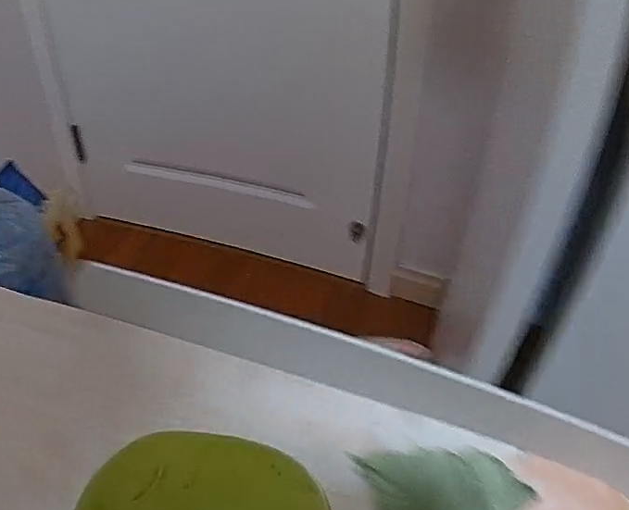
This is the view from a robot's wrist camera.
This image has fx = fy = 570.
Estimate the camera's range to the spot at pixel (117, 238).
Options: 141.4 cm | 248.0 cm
141.4 cm
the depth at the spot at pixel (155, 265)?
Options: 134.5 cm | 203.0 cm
134.5 cm
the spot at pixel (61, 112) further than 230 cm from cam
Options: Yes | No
No
